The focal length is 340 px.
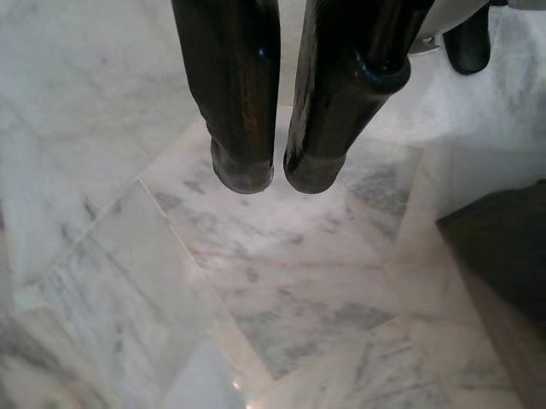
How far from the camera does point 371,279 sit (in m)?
0.661

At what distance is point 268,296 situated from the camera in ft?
2.223

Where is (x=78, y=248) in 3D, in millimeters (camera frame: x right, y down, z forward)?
(-406, 96, 692)

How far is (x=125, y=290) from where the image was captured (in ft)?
2.290

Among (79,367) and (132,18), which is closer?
(132,18)

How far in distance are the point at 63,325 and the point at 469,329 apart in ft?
2.805

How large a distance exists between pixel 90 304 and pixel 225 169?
0.767 metres

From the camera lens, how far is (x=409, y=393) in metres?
0.695

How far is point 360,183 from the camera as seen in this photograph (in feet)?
2.087

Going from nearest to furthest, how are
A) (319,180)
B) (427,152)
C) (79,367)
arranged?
(319,180) < (427,152) < (79,367)

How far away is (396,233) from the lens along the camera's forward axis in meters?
0.646

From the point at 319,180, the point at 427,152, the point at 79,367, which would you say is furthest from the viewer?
the point at 79,367

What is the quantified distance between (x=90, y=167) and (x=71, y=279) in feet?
0.799

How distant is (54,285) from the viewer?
0.709 metres

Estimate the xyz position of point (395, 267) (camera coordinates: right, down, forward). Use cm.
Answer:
(23.4, 12.7, 65.5)

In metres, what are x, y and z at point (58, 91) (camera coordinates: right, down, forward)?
(-0.419, -0.214, 0.649)

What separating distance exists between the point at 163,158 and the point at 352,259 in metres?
0.416

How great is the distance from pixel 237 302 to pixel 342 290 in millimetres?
212

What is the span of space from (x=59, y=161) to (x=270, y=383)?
622 mm

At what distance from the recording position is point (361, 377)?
2.265 feet

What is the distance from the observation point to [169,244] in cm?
67.6

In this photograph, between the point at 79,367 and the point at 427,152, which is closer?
the point at 427,152
